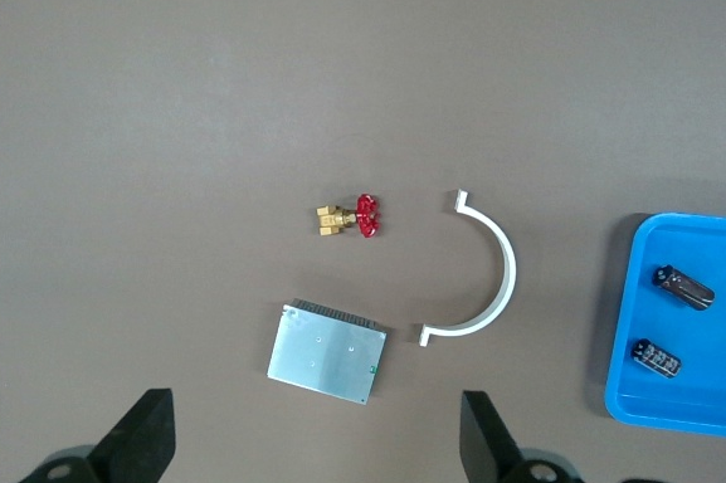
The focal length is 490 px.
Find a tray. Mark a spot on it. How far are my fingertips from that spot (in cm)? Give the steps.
Where the fingertips would meet: at (316, 417), depth ≈ 16.4 cm
Tray: at (707, 399), depth ≈ 60.5 cm
Ahead = object depth − fingertip depth = 60.5 − 16.4 = 44.1 cm
Right of the fingertips ≈ 46.1 cm
Down from the fingertips ≈ 14.6 cm
Straight-line distance = √(ahead² + right² + down²) = √(44.1² + 46.1² + 14.6²) = 65.4 cm
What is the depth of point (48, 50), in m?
0.61
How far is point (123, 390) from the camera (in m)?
0.67
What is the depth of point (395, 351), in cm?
63.4
